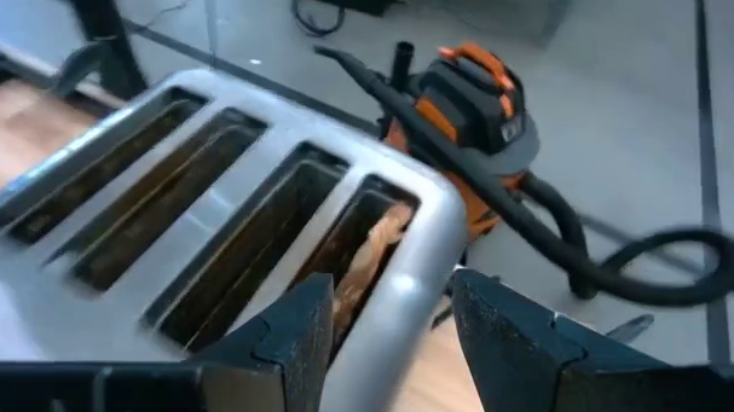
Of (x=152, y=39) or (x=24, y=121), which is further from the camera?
(x=152, y=39)

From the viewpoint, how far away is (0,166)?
1.433 feet

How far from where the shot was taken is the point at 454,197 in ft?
0.846

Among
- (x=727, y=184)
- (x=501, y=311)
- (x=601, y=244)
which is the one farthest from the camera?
(x=727, y=184)

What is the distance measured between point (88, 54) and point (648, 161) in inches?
90.47

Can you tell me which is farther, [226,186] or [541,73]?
[541,73]

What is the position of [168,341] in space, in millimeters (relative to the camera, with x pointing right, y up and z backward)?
(-92, -63, -178)

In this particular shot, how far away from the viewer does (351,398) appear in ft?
0.586

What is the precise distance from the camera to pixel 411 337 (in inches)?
8.07

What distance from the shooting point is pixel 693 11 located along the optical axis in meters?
3.096

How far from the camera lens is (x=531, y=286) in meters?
1.318

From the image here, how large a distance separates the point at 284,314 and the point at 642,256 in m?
1.716

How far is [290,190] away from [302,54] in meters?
2.114

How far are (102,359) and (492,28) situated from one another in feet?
9.579

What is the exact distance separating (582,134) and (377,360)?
220.6 centimetres

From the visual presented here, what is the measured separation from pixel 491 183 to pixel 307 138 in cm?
88.8

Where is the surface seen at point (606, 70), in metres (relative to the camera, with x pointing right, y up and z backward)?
(1.482, 0.838, -2.445)

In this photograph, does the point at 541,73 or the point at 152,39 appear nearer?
the point at 152,39

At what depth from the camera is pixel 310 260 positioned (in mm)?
214

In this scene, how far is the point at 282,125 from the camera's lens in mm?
264

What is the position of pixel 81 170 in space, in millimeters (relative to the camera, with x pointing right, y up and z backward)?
(-172, 21, -232)

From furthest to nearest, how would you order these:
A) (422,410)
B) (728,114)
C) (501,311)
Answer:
(728,114) > (422,410) > (501,311)

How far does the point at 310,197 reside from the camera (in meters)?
0.272
